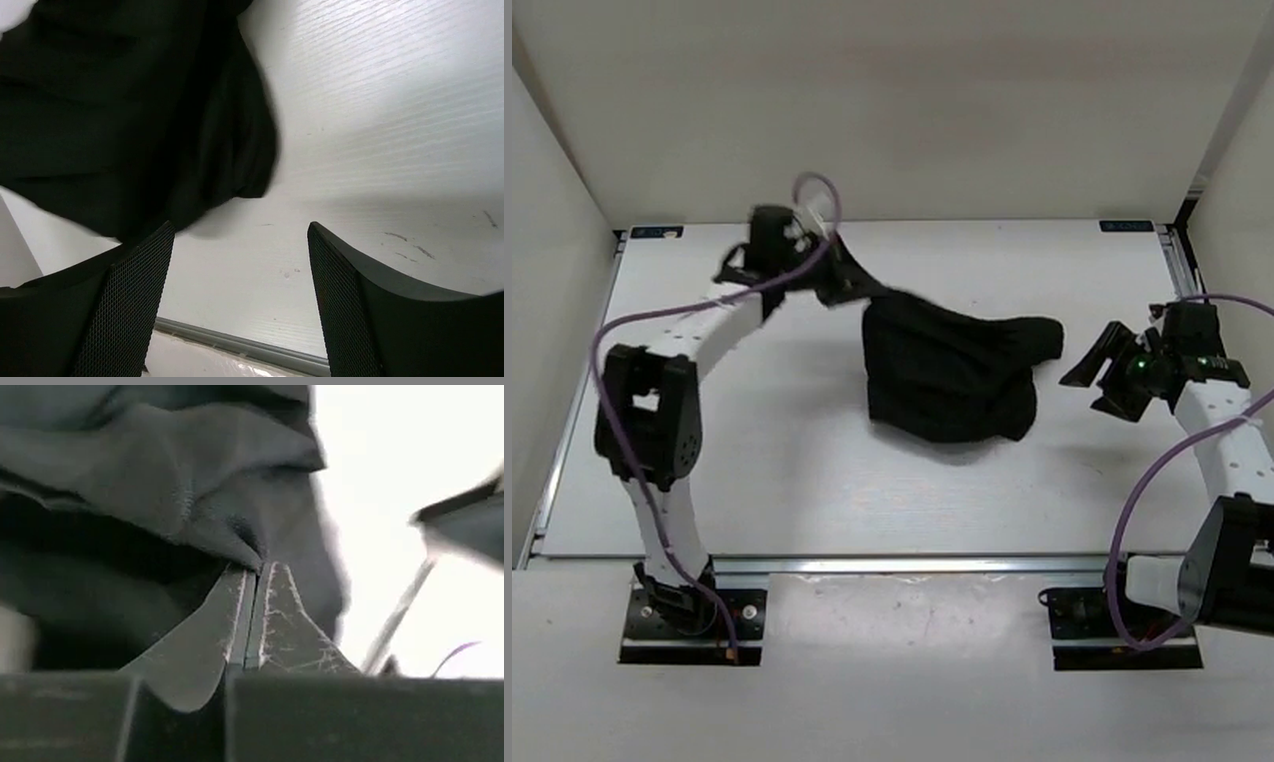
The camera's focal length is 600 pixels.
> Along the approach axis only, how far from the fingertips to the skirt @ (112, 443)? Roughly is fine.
~0.10m
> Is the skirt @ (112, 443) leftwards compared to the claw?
Yes
